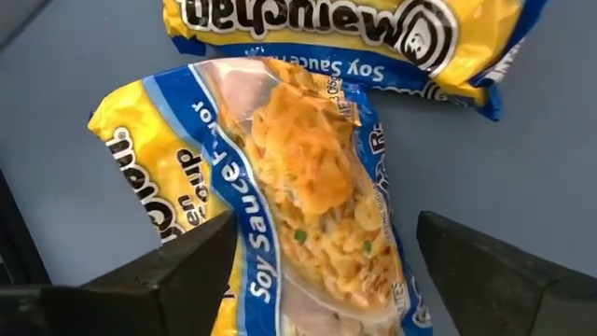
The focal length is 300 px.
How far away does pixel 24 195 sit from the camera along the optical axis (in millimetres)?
205

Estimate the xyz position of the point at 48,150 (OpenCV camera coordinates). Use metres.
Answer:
(-0.156, -0.013, 0.185)

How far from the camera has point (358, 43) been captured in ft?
0.311

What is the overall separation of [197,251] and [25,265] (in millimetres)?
226

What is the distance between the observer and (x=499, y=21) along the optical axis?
0.233 ft

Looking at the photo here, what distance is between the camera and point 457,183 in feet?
0.352

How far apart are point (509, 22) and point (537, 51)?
30 mm

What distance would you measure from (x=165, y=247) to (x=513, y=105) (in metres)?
0.112

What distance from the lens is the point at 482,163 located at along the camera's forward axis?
10.3 centimetres

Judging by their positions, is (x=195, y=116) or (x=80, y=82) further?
(x=80, y=82)

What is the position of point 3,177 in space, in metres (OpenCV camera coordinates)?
(-0.208, 0.005, 0.209)

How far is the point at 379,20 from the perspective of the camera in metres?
0.085

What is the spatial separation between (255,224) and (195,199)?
0.087ft

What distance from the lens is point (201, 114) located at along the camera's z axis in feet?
0.328

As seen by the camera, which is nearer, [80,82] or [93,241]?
[80,82]

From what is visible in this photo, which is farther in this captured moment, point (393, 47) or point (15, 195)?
point (15, 195)

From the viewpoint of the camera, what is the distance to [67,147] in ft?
0.582
